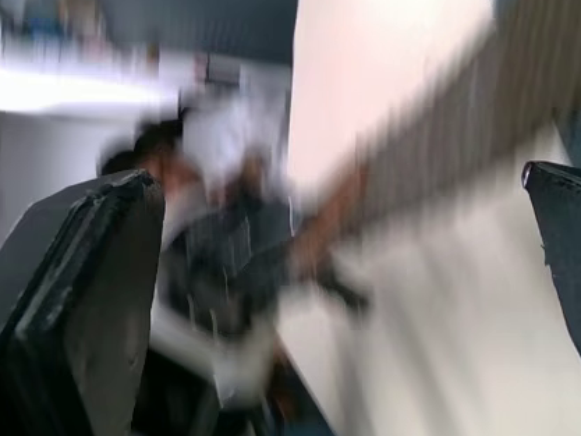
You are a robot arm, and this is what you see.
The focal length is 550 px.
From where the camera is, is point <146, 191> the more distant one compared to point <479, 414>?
No
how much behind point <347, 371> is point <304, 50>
25.9 cm
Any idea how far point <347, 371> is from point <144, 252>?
37.2 cm
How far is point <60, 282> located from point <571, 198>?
7.2 cm
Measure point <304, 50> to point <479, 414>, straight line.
54.5 cm
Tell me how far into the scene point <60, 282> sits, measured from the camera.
6.2 cm
